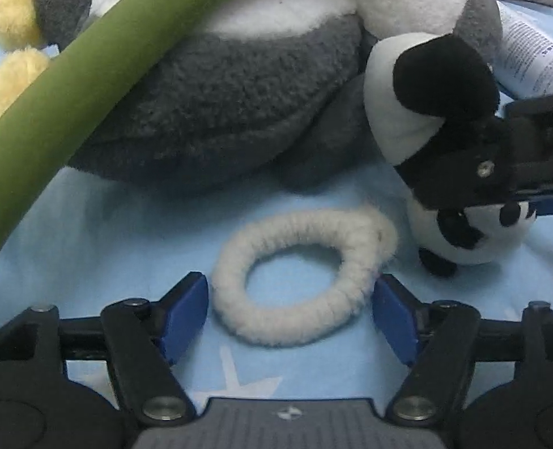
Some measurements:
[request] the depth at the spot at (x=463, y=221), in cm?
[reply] 15.3 centimetres
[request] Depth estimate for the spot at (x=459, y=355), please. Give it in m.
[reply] 0.078 metres
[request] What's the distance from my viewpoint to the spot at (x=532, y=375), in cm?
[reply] 6.4 centimetres
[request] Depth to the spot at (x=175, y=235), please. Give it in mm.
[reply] 182 millimetres
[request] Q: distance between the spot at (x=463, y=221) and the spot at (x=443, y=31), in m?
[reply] 0.115 metres
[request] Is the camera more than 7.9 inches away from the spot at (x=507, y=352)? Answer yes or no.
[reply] no
